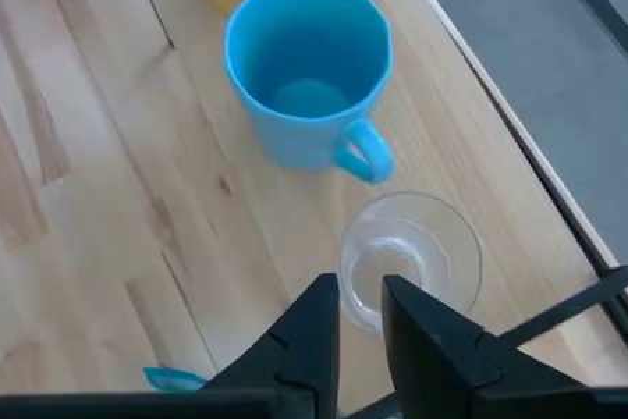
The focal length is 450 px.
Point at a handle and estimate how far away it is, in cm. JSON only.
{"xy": [372, 167], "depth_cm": 24.6}
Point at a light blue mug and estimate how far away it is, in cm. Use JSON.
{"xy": [309, 34], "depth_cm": 28.1}
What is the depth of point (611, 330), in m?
0.44
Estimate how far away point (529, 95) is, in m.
1.34
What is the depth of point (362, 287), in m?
0.30
